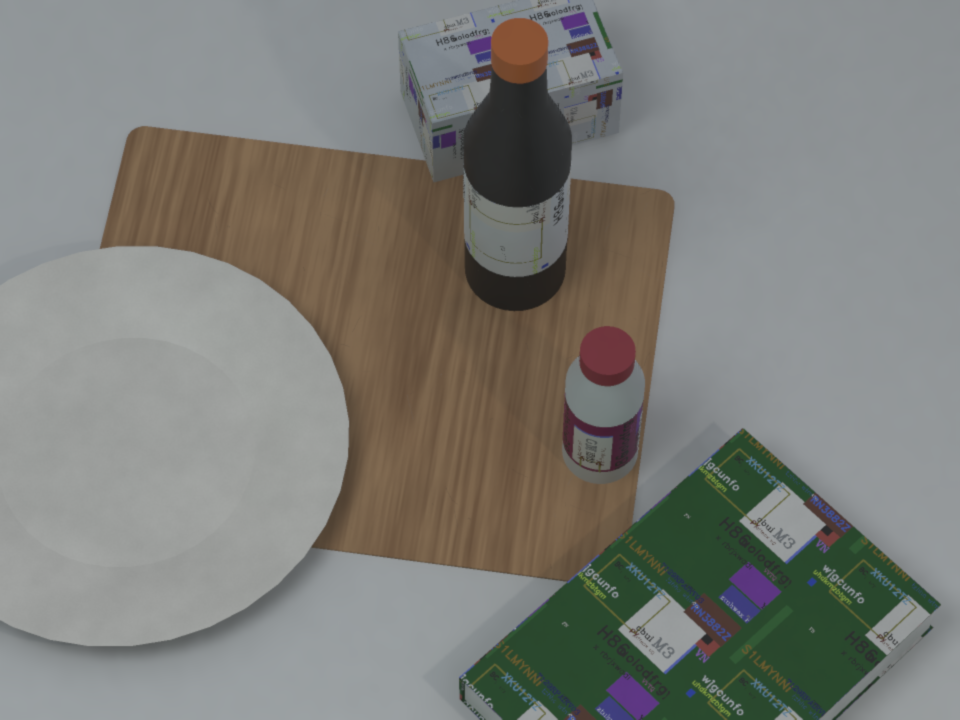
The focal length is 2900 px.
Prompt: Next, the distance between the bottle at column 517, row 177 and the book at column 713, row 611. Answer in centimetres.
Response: The direct distance between the bottle at column 517, row 177 and the book at column 713, row 611 works out to 26 cm.

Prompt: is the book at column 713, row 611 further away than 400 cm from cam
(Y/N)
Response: N

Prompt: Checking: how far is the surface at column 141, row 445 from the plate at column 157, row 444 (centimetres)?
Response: The estimated distance from the plate at column 157, row 444 to the surface at column 141, row 445 is 1 cm.

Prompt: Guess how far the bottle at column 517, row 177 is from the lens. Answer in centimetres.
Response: Looking through the camera, the bottle at column 517, row 177 is about 158 cm away.

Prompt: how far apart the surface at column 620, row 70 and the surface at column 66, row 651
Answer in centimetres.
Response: The actual distance between the surface at column 620, row 70 and the surface at column 66, row 651 is close to 47 cm.

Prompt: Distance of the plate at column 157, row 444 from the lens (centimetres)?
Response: From the lens, the plate at column 157, row 444 is about 165 cm away.

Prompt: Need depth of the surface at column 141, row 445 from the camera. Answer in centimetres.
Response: The camera is separated from the surface at column 141, row 445 by 165 cm.

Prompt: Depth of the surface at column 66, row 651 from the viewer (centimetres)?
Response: The distance from the camera to the surface at column 66, row 651 is 160 cm.

